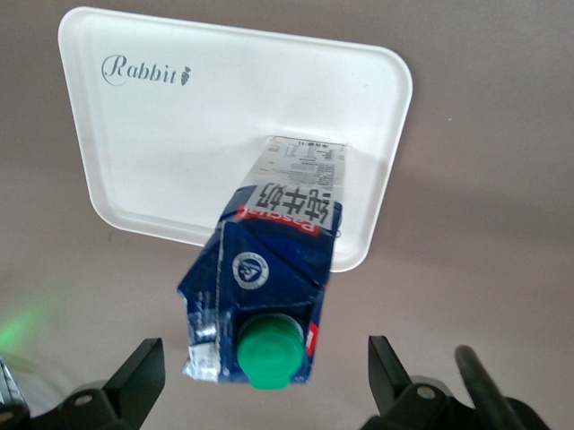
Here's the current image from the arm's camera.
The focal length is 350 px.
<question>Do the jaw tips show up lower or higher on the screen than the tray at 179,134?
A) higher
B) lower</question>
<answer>B)</answer>
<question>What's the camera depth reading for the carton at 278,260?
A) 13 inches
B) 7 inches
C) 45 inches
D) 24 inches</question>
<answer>B)</answer>
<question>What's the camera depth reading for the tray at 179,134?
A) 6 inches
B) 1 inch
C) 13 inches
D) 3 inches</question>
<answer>C)</answer>
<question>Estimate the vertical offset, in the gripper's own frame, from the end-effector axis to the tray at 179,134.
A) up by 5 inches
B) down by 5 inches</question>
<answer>A)</answer>
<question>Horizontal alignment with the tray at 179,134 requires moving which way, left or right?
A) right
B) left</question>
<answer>B)</answer>
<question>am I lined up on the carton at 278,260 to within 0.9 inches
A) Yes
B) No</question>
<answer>B)</answer>
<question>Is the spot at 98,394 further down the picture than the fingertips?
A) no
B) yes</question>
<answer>B)</answer>
